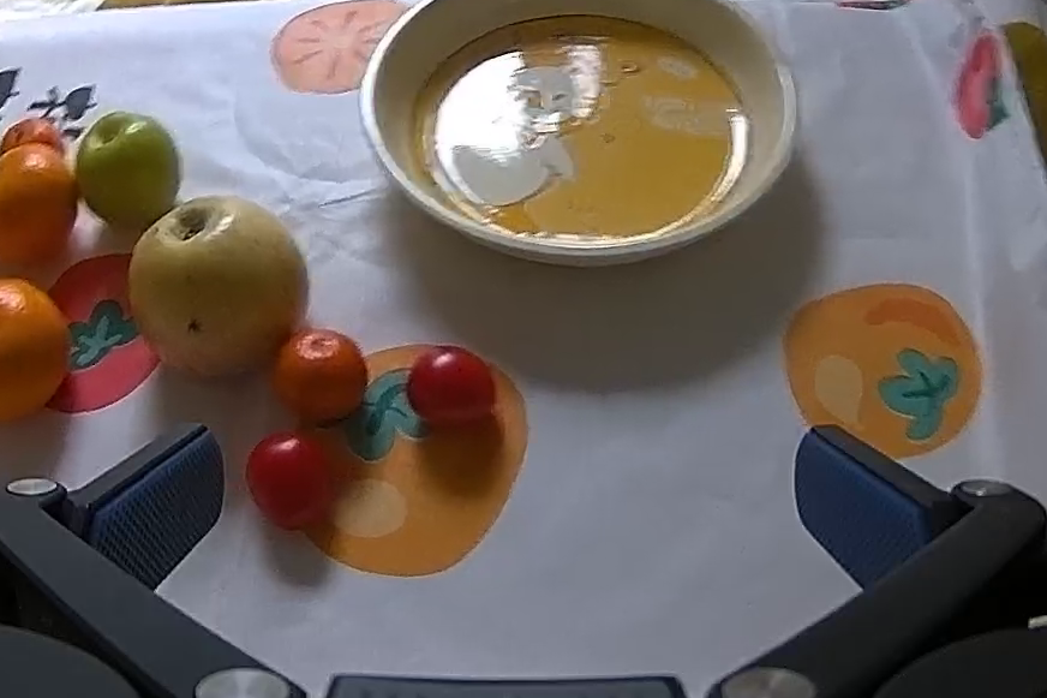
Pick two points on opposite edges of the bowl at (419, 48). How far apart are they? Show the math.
Actual size ≈ 19.6 cm
Opposite edges: (362, 112), (795, 112)
Size in the image = 795 - 362 = 433 px
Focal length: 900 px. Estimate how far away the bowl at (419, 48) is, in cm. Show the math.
Distance from the camera = focal length × actual size / size in the image = 900 × 19.6 / 433 = 40.7 cm
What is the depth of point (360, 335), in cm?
36.5
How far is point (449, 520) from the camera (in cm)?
31.2
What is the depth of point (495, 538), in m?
0.306
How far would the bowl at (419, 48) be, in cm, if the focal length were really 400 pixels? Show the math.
Distance from the camera = focal length × actual size / size in the image = 400 × 19.6 / 433 = 18.1 cm
